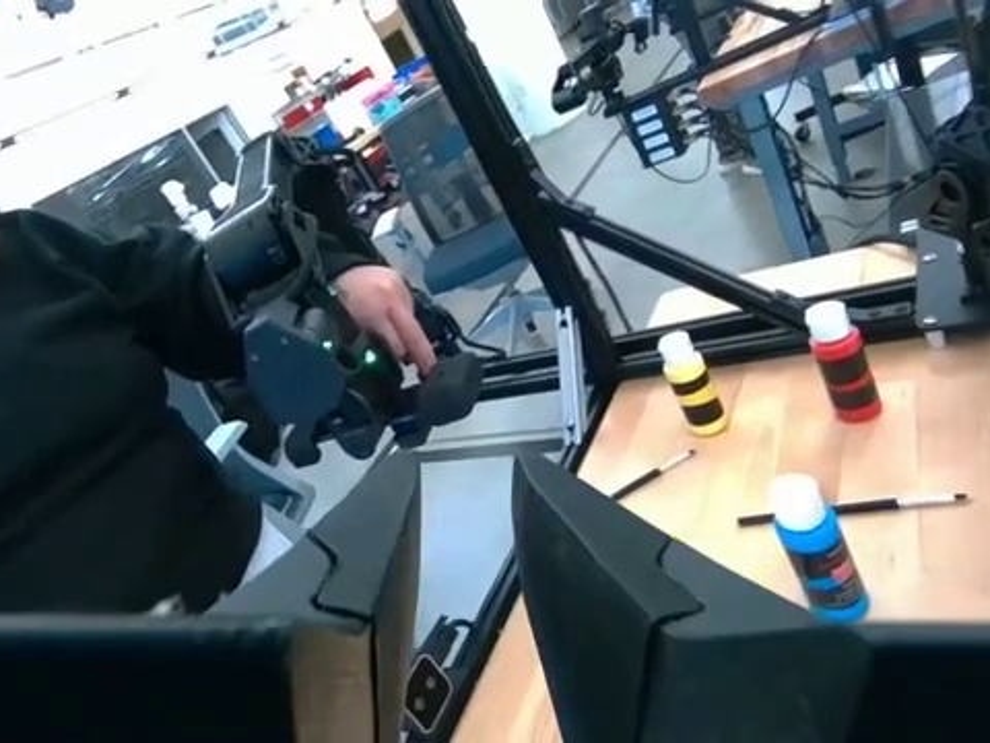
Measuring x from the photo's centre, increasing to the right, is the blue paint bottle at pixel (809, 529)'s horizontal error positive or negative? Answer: Positive.
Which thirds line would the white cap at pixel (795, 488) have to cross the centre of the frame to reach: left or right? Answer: Left.
